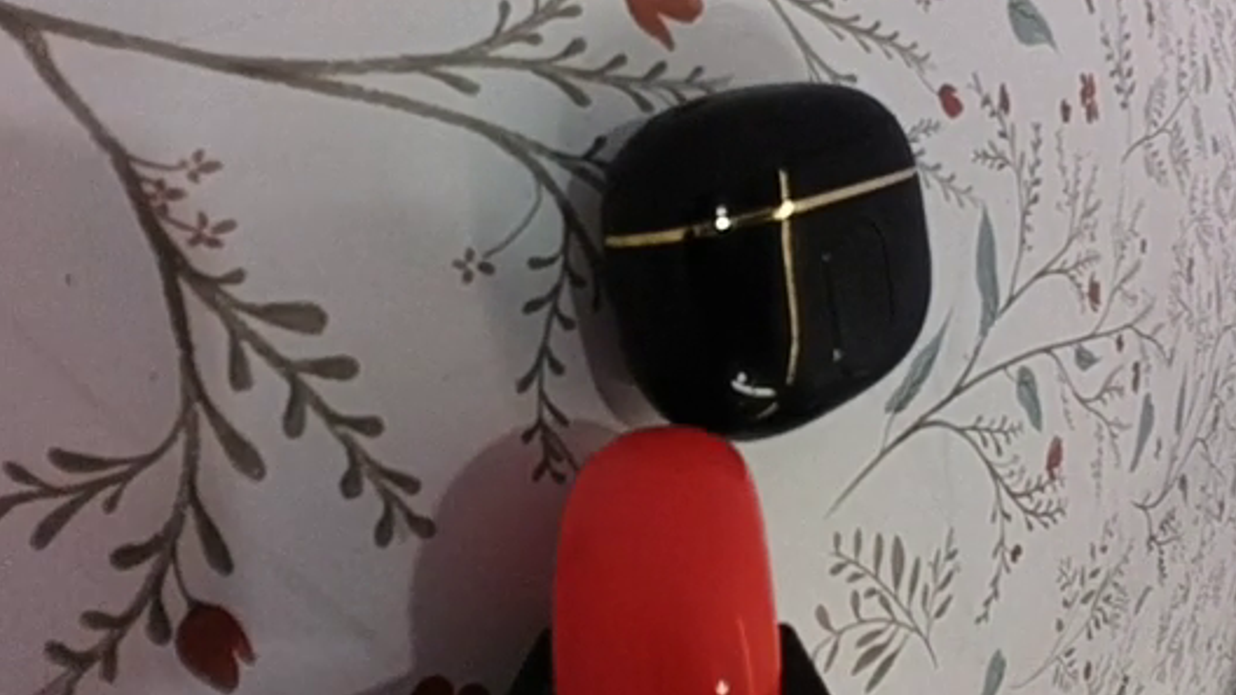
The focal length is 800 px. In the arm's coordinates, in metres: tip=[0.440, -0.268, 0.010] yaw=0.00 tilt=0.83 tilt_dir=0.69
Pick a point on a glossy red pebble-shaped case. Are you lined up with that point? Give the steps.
Glossy red pebble-shaped case: at (665, 602)
Where the gripper would land, going straight down: (615, 631)
Error right in the picture ≈ -0.021 m (measured parallel to the ground, though from here the point appears right of the landing spot)
Error up in the picture ≈ 0.021 m
Picture right, in the arm's axes = (cos(yaw), sin(yaw)) = (cos(0.00), sin(0.00)) = (1.000, 0.000)
Picture up, in the arm's axes = (-sin(yaw), cos(yaw)) = (0.000, 1.000)
Move = error right * picture right + error up * picture up = -0.021 * (1.000, 0.000) + 0.021 * (0.000, 1.000) = (-0.021, 0.021) m
Goal = tip + move = (0.440, -0.268) + (-0.021, 0.021) = (0.419, -0.247) m
Length of the move = sqrt((-0.021)^2 + 0.021^2) = 0.030 m
Lined up (within 0.02 m)? 0.030 >= 0.02, so no
